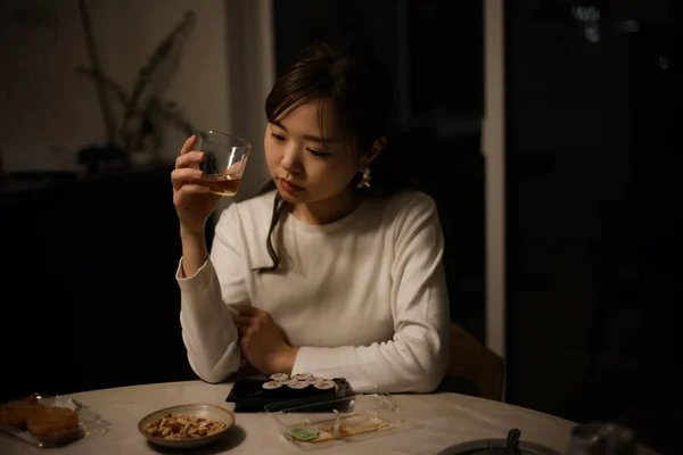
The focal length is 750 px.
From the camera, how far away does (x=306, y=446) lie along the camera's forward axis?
1168 millimetres

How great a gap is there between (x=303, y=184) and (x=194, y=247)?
0.84ft

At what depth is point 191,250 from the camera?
147 cm

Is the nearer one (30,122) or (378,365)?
(378,365)

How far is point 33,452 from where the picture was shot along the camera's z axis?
1.17 m

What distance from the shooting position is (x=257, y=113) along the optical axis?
3.21 metres

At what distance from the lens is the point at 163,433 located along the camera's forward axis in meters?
1.17

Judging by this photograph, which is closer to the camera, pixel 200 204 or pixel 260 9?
pixel 200 204

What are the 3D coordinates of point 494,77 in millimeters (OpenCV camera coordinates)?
(585, -572, 2867)

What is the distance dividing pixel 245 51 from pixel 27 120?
99 centimetres

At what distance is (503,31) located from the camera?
283cm

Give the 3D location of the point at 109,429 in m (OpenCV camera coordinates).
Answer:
(-0.38, 0.33, 1.24)

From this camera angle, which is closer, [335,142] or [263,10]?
[335,142]

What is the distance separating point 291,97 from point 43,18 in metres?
1.51

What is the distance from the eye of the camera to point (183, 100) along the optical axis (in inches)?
123

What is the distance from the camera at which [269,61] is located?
3.25m

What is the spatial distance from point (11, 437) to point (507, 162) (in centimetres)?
220

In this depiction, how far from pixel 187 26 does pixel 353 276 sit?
68.9 inches

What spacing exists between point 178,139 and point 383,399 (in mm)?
2043

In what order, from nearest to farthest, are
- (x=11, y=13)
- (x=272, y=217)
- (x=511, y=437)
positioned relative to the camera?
(x=511, y=437)
(x=272, y=217)
(x=11, y=13)

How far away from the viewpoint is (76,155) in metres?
2.80

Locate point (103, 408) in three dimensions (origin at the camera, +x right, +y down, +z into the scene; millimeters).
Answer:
(-422, 322, 1328)

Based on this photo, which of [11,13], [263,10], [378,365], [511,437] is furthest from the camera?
[263,10]
